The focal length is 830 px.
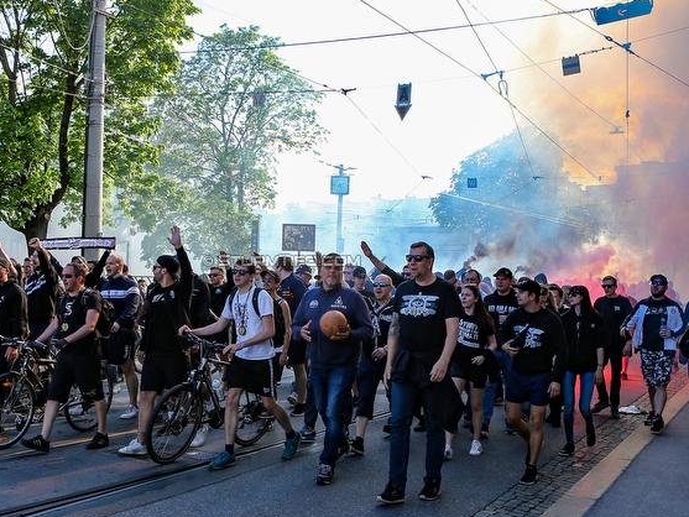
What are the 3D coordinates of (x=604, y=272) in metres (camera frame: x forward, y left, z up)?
(35.11, -10.66, -0.59)

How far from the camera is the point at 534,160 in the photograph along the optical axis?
133 feet

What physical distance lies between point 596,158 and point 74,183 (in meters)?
18.1

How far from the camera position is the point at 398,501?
600 cm

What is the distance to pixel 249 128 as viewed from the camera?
4259cm

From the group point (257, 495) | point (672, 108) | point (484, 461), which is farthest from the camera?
point (672, 108)

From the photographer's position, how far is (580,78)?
2503cm

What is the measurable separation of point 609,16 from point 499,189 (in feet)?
125

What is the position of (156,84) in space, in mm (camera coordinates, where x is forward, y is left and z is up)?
(20381, 4684, 4326)

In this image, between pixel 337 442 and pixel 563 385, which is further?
pixel 563 385

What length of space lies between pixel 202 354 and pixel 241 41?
33.6 m

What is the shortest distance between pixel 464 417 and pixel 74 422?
4554 millimetres

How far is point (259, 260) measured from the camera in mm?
15019

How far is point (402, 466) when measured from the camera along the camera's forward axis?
19.7 ft

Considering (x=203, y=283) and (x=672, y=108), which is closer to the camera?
(x=203, y=283)

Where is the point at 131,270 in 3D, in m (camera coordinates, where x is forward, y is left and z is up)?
(52.25, 13.62, -0.75)

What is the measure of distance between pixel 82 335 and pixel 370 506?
305 cm

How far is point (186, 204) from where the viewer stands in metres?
42.0

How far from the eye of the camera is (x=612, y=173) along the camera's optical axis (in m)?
30.9

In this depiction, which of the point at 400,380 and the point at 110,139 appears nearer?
the point at 400,380

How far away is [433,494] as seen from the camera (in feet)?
20.4

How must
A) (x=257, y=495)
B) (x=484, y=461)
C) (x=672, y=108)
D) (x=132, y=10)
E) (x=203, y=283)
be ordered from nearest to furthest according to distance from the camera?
(x=257, y=495), (x=484, y=461), (x=203, y=283), (x=132, y=10), (x=672, y=108)

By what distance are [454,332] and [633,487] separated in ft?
7.20
